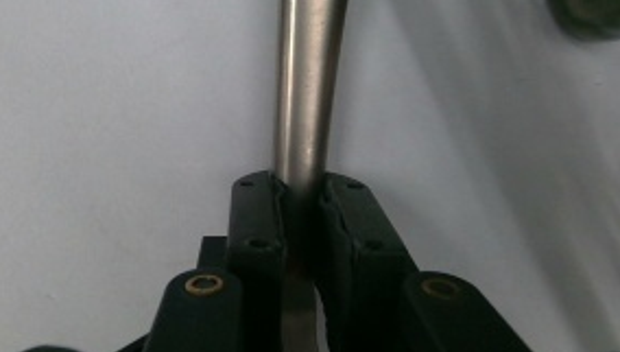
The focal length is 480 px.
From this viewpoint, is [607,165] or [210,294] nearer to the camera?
[210,294]

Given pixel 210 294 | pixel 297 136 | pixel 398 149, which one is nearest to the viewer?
pixel 210 294

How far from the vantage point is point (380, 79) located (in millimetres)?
107

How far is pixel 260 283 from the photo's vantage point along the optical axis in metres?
0.071

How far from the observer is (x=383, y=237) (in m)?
0.075

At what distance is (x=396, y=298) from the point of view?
0.241 feet

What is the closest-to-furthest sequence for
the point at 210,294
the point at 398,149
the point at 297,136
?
the point at 210,294 → the point at 297,136 → the point at 398,149

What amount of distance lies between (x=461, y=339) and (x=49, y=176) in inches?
3.55

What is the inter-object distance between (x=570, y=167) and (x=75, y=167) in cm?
11.3

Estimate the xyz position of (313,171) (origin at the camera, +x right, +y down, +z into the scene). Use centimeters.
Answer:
(0.0, -0.1, 8.8)

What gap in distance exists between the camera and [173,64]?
0.332ft

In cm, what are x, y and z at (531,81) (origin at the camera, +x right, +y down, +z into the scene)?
(4.8, -2.1, 11.2)

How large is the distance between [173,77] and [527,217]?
8.7 centimetres

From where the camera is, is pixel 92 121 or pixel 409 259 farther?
pixel 92 121

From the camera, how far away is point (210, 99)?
10.3 cm

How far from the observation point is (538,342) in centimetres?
12.2

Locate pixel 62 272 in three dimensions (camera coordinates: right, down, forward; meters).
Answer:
(-0.058, 0.023, 0.105)

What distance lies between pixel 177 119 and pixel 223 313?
0.055 meters

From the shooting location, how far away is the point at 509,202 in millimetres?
116

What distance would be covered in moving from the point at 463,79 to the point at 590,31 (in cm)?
2.5

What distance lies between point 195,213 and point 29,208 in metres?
0.039

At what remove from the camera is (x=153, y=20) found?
9.9 centimetres
